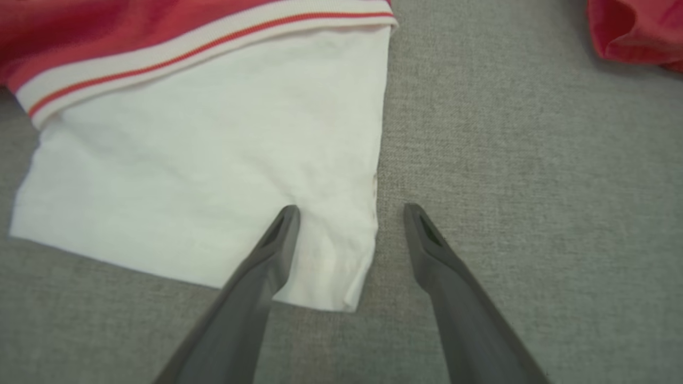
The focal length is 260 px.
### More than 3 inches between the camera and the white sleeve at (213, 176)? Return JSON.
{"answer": true}

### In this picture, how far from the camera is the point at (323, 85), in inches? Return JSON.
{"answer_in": 4.3}

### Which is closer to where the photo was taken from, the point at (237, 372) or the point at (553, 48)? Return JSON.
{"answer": "point at (237, 372)"}

